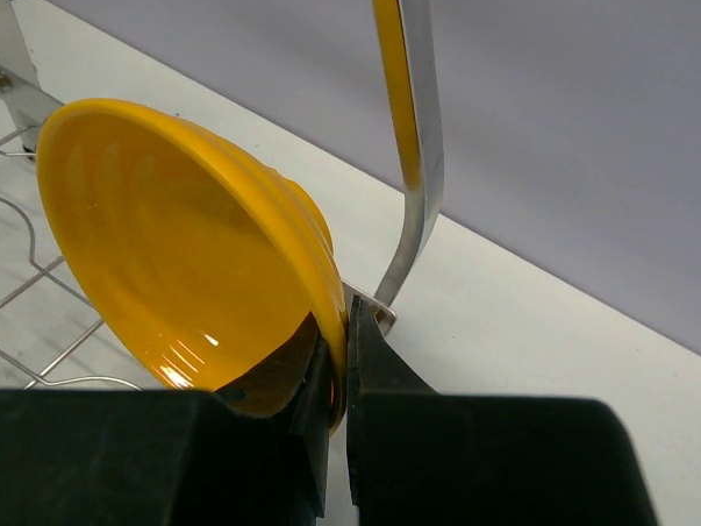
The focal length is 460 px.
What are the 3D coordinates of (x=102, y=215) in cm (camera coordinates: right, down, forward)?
(-9.2, -1.7, 17.0)

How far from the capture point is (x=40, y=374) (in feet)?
0.800

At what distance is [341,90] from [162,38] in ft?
0.551

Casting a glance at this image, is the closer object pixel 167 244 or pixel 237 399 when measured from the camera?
pixel 237 399

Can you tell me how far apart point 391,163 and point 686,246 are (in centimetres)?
21.7

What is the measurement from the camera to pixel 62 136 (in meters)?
0.136

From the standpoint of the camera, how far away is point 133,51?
1.307 feet

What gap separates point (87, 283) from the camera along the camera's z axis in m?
0.176

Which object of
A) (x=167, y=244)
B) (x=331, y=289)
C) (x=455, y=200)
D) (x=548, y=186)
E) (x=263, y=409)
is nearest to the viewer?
(x=263, y=409)

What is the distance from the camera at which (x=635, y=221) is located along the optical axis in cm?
30.8

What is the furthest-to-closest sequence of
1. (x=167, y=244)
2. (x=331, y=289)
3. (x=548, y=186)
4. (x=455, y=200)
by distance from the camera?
(x=455, y=200) > (x=548, y=186) > (x=167, y=244) > (x=331, y=289)

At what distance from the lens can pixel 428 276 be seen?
0.340m

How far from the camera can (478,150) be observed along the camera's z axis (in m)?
0.326

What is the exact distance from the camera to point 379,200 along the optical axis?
36.8 cm

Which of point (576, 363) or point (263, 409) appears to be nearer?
point (263, 409)

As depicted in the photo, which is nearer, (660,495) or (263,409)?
(263,409)

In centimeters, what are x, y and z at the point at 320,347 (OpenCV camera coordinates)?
(-0.7, 1.9, 10.4)

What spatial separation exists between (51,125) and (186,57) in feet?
0.957

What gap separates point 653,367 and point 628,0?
0.850 feet

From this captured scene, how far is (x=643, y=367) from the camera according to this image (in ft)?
1.116

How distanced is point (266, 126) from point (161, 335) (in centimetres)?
24.5

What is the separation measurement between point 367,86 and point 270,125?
101mm

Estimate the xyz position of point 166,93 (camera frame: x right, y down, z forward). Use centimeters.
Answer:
(-15.4, -14.2, 38.1)
